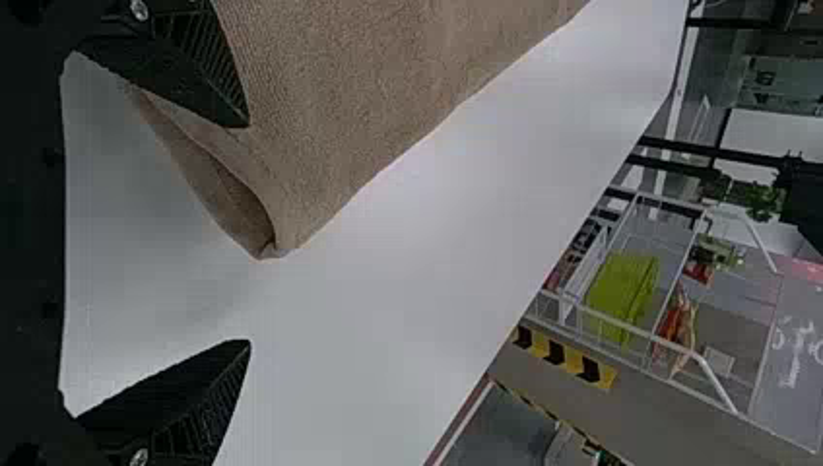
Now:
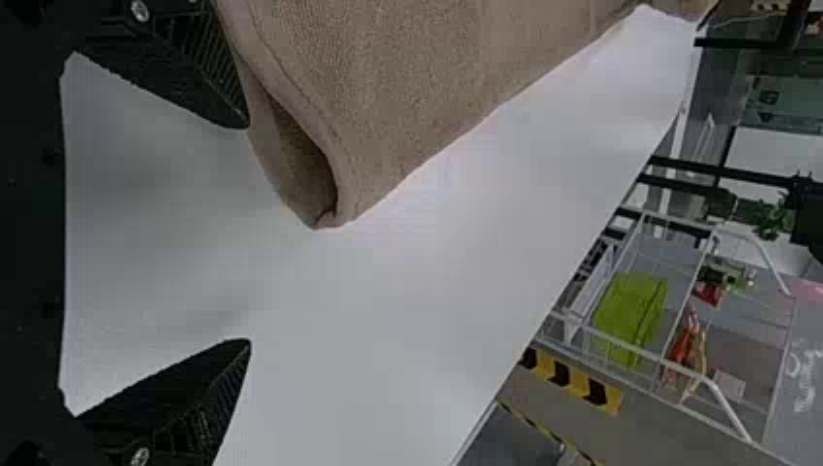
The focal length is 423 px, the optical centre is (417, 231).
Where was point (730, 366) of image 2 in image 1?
[720, 342]
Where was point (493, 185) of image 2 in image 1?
[483, 163]
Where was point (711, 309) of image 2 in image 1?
[701, 287]
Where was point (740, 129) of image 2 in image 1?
[736, 110]
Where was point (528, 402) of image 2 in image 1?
[523, 381]
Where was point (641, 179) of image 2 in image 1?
[635, 161]
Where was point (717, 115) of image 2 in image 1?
[712, 96]
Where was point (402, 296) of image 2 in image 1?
[397, 267]
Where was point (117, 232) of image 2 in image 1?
[136, 201]
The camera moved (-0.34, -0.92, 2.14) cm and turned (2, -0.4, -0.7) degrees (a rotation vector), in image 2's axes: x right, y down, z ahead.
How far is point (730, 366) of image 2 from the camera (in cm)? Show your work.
Same point in image 1: (720, 342)
Lens distortion: small
Corrected for the turn = (720, 342) rotated by (-2, 0.4, 0.7) degrees = (726, 362)
Disparity in x = 726 - 730 = -4 px, too small to triangulate
Depth by eye ≈ 201.5 cm
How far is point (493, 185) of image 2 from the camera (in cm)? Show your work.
Same point in image 1: (483, 163)
Lens distortion: small
Corrected for the turn = (483, 163) rotated by (-2, 0.4, 0.7) degrees = (486, 179)
Disparity in x = 486 - 493 = -7 px, too small to triangulate
Depth by eye ≈ 42.6 cm
